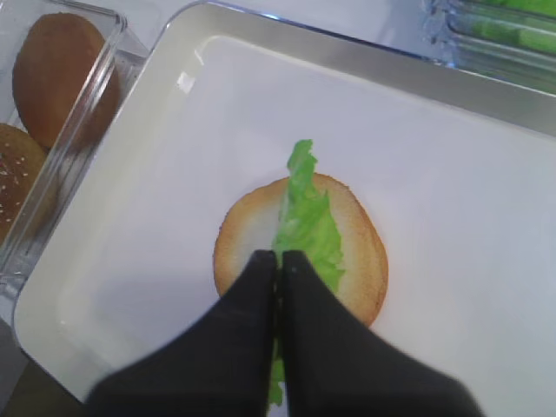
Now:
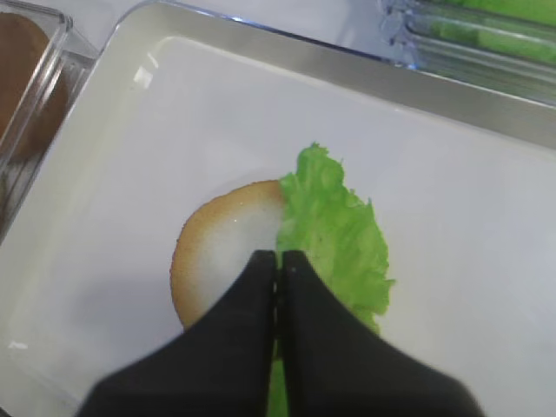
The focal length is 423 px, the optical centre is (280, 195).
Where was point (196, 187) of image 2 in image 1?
[237, 179]
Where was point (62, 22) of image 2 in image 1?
[117, 22]
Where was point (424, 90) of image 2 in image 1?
[463, 88]
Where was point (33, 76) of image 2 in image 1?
[90, 74]
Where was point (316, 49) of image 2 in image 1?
[357, 47]
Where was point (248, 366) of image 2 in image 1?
on the gripper
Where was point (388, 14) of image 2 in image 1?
[432, 14]
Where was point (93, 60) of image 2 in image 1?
[143, 59]
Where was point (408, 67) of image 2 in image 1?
[448, 65]
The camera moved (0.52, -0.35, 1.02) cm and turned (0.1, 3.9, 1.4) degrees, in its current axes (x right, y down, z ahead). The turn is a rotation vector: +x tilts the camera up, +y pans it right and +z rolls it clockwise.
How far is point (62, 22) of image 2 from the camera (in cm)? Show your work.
Match in image 1: (117, 22)
Lens distortion: small
Without the rotation = (117, 22) rotated by (-0.1, -3.9, -1.4) degrees = (79, 22)
Shift in x = 79 − 62 = 17 px
Pixels from centre = 79 − 280 = -201 px
Depth = (focal length × move right − pixels from centre × move ahead) ÷ shift = (423 × 0.52 − (-201) × 1.02) ÷ 17 = (219.96 − (-205.02)) ÷ 17 = 424.98 ÷ 17 = 25.0 cm
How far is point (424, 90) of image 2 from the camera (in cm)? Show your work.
Match in image 1: (463, 88)
Lens distortion: small
Without the rotation = (463, 88) rotated by (-0.1, -3.9, -1.4) degrees = (427, 88)
Shift in x = 427 − 424 = 3 px, too small to triangulate
Estimated depth ≈ 21.6 cm
